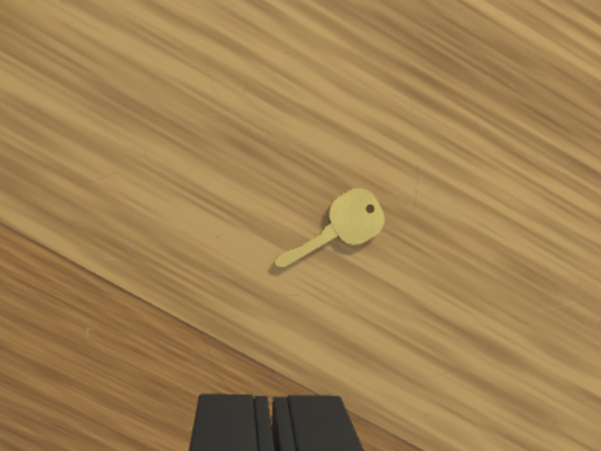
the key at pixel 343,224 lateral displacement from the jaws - 4.7 centimeters to the right
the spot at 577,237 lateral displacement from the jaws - 15.5 centimeters to the right
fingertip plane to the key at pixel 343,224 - 20.0 centimeters
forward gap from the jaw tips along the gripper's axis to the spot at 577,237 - 21.1 centimeters
